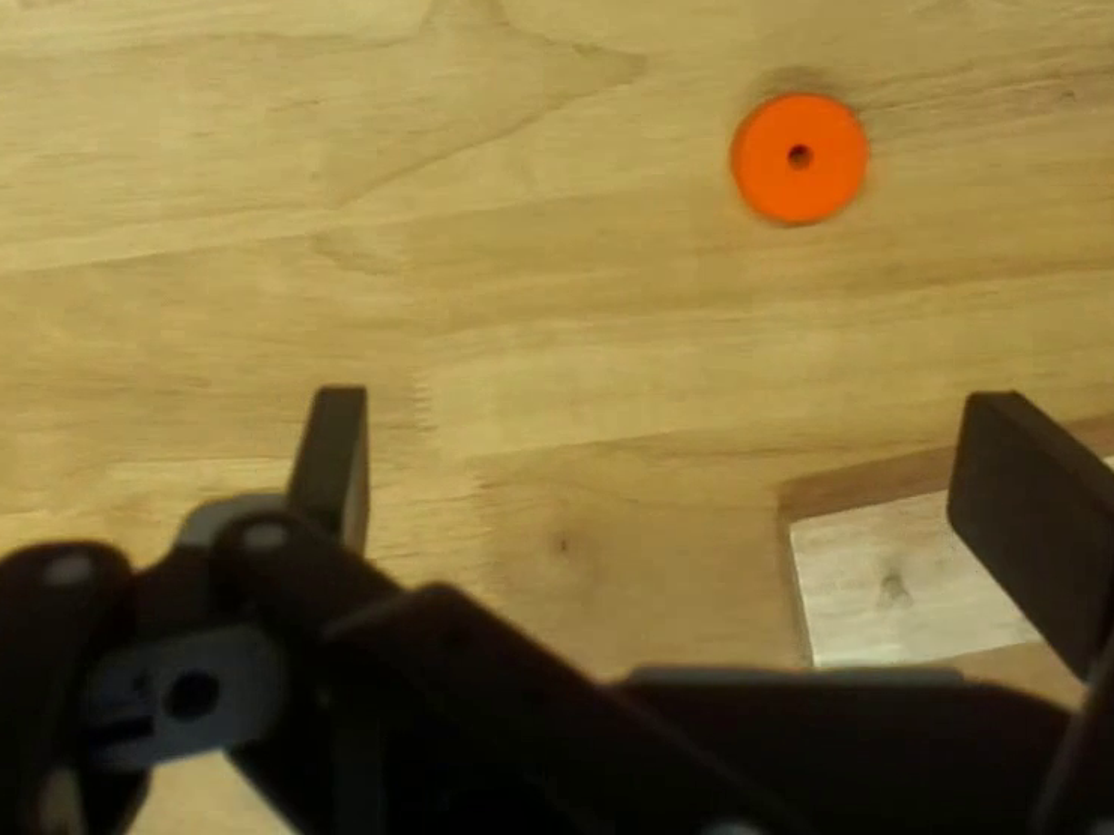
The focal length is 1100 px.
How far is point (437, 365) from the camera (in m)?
0.345
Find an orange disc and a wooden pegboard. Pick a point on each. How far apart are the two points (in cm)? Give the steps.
Orange disc: pixel (767, 180), depth ≈ 32.5 cm
Wooden pegboard: pixel (916, 596), depth ≈ 34.7 cm
Difference in the image plane ≈ 13.9 cm
Depth difference = 34.7 - 32.5 = 2.2 cm
Straight-line distance = √(difference in the image plane² + depth difference²) = √(13.9² + 2.2²) = 14.1 cm
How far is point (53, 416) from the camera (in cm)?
35.3
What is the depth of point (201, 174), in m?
0.338
